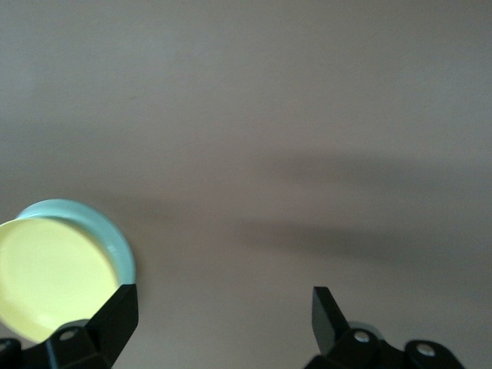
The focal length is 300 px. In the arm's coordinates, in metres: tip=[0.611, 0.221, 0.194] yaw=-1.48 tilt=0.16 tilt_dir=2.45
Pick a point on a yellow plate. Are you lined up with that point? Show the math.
Yellow plate: at (54, 277)
Where the gripper would land: (255, 197)
Error right in the image ≈ -0.262 m
Error up in the image ≈ -0.106 m
Image right, in the arm's axes = (cos(yaw), sin(yaw)) = (cos(-1.48), sin(-1.48)) = (0.091, -0.996)
Image up, in the arm's axes = (-sin(yaw), cos(yaw)) = (0.996, 0.091)
Move = error right × image right + error up × image up = -0.262 × (0.091, -0.996) + (-0.106) × (0.996, 0.091) = (-0.129, 0.251) m
Goal = tip + move = (0.611, 0.221) + (-0.129, 0.251) = (0.482, 0.472) m
Length of the move = √((-0.129)² + 0.251²) = 0.282 m
Lined up (within 0.02 m)? 0.282 ≥ 0.02, so no
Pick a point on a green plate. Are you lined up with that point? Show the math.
Green plate: at (108, 234)
Where the gripper would land: (255, 197)
Error right in the image ≈ -0.182 m
Error up in the image ≈ -0.045 m
Image right, in the arm's axes = (cos(yaw), sin(yaw)) = (cos(-1.48), sin(-1.48)) = (0.091, -0.996)
Image up, in the arm's axes = (-sin(yaw), cos(yaw)) = (0.996, 0.091)
Move = error right × image right + error up × image up = -0.182 × (0.091, -0.996) + (-0.045) × (0.996, 0.091) = (-0.061, 0.177) m
Goal = tip + move = (0.611, 0.221) + (-0.061, 0.177) = (0.550, 0.398) m
Length of the move = √((-0.061)² + 0.177²) = 0.187 m
Lined up (within 0.02 m)? 0.187 ≥ 0.02, so no
